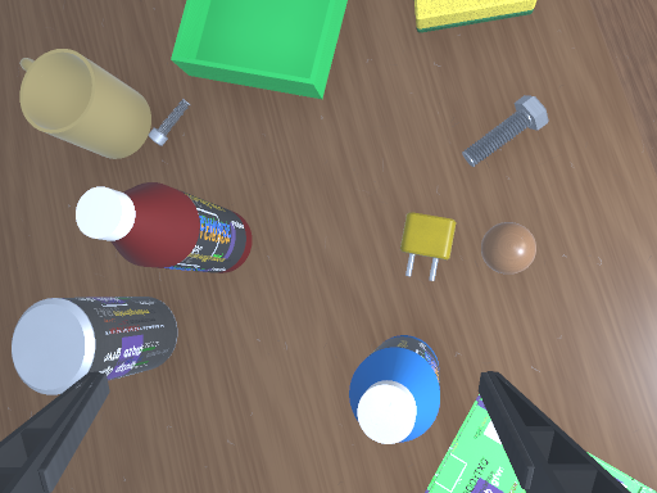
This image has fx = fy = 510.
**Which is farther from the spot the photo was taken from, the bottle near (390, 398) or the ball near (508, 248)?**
ball

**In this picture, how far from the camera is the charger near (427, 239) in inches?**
16.1

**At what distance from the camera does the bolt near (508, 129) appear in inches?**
15.8

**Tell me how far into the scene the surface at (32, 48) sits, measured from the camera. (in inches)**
20.6

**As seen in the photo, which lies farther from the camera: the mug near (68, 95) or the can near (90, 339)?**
mug

